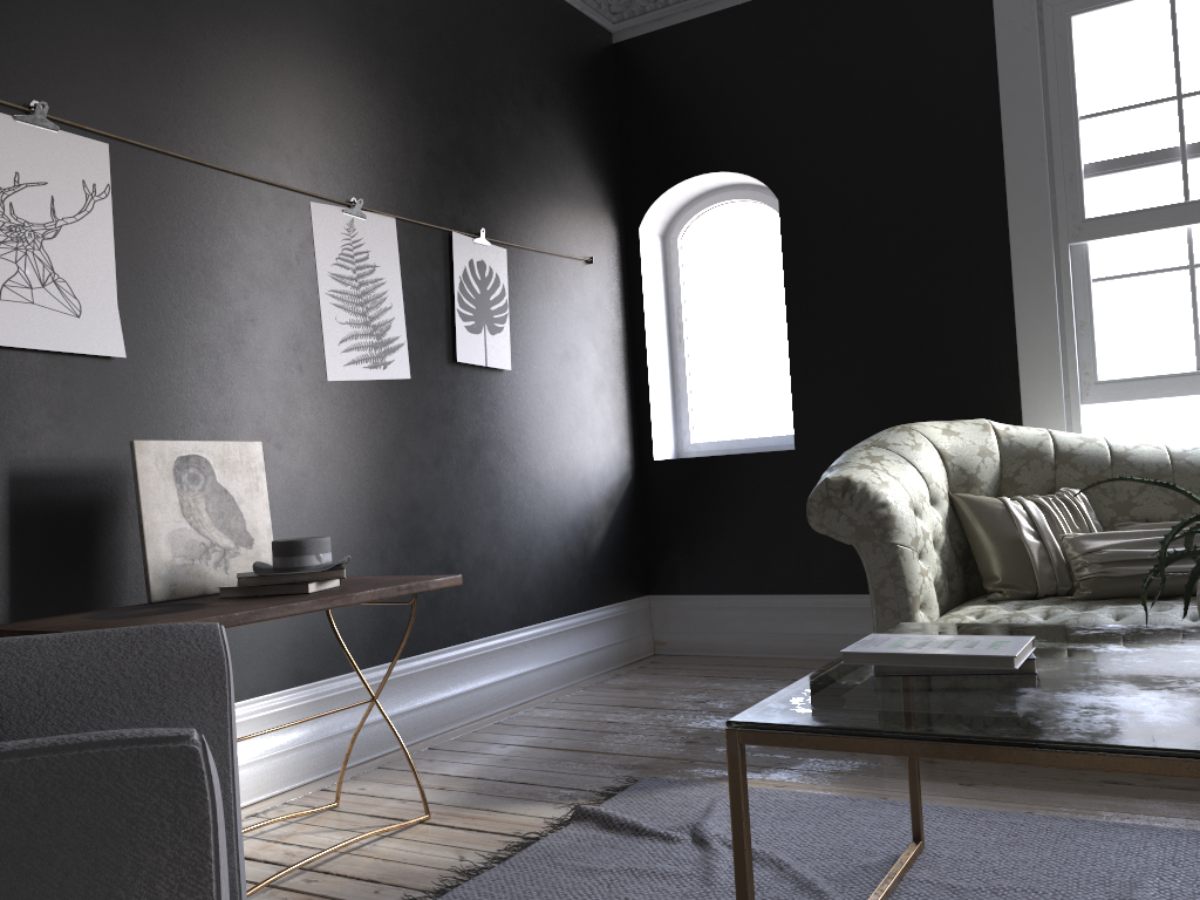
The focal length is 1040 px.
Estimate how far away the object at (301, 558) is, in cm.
290.6
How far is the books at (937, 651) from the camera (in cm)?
192.8
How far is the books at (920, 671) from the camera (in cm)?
198.3
